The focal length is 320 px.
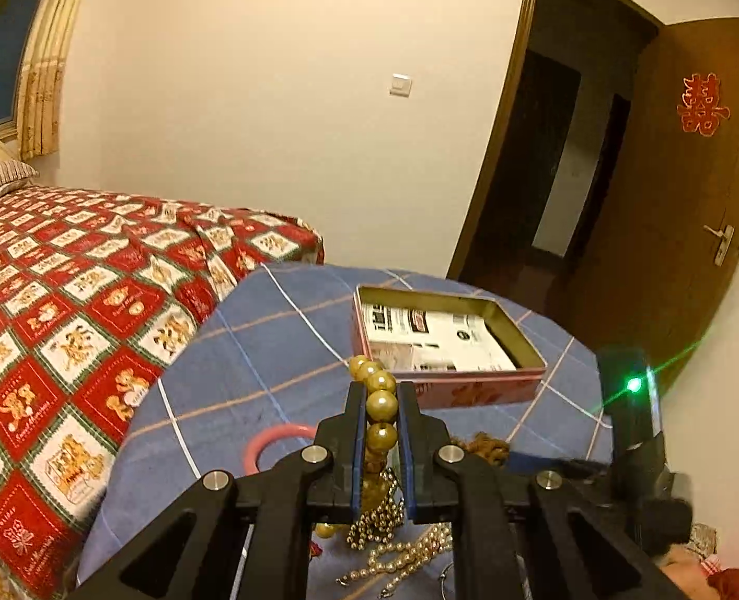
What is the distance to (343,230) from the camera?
1.54 metres

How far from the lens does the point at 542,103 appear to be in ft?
7.49

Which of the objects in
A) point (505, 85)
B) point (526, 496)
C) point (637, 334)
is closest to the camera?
point (526, 496)

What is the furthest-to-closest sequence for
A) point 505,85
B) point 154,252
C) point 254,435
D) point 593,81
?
point 593,81 > point 505,85 > point 154,252 > point 254,435

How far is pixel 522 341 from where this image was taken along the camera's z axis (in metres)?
0.35

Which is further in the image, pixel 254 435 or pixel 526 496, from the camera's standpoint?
pixel 254 435

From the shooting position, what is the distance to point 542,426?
28.8cm

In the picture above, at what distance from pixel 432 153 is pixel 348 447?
1.44m

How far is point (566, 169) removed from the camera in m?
2.55

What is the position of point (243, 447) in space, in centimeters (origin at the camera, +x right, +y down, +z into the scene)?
(-9.5, 11.0, 21.1)

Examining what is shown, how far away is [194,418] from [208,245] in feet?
1.03

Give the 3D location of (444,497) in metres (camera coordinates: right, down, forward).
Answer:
(0.017, 0.045, 0.062)

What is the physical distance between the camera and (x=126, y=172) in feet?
4.82

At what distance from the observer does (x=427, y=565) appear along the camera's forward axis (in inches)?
6.24

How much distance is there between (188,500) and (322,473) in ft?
0.11

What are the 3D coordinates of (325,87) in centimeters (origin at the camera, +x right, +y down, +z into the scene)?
(-20.5, -96.1, 121.6)

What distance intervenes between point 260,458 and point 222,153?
1616 mm

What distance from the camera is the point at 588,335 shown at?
1405 mm

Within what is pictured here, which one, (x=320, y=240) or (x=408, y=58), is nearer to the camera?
(x=320, y=240)

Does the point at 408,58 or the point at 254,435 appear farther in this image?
the point at 408,58

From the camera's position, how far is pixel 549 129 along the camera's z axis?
2396 mm

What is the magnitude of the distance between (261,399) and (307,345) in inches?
3.52

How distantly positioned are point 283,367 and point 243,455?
0.343ft
